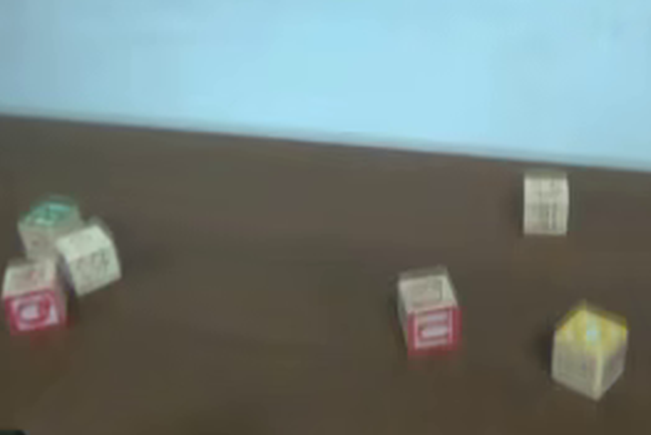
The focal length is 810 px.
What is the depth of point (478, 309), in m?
0.503
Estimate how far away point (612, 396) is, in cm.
43.6
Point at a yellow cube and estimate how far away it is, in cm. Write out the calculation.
Pixel: (590, 339)
Endpoints: (573, 390), (604, 314)
Apparent size = sqrt((604 - 573)^2 + (390 - 314)^2) = 82 px
Real size: about 4.4 cm
Depth = focal length * real size / apparent size = 810 * 4.4 / 82 = 43.5 cm
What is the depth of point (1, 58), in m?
0.748
